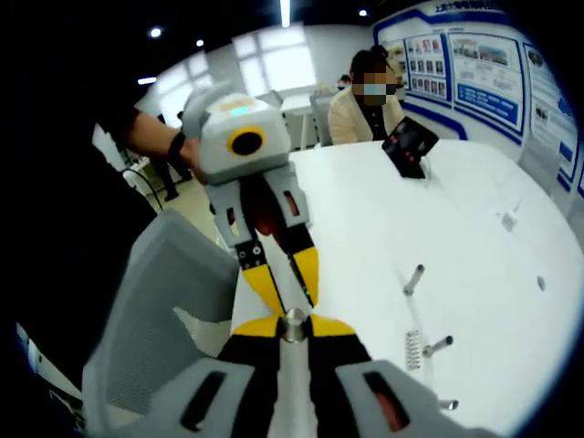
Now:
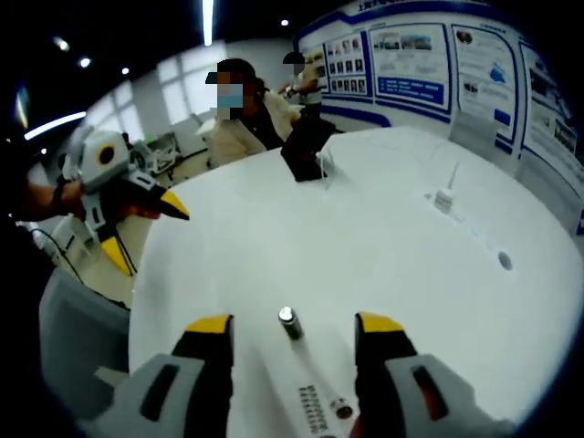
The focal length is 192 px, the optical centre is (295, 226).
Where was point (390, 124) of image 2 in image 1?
[466, 133]
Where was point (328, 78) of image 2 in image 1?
[409, 75]
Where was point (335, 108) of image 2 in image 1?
[415, 106]
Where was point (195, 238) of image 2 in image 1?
[315, 207]
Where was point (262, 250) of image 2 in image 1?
[381, 227]
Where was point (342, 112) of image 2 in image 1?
[422, 112]
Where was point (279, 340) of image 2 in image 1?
[396, 297]
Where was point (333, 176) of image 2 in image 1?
[430, 179]
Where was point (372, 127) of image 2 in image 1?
[452, 134]
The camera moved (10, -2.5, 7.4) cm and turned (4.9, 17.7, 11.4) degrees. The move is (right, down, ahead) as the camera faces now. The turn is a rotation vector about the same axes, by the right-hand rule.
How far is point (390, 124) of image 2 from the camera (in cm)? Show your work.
In image 1: (466, 133)
Lens distortion: too large to triangulate
Estimated depth ~ 209.8 cm
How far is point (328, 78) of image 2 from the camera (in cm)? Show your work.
In image 1: (409, 75)
Lens distortion: too large to triangulate
Estimated depth ~ 268.8 cm
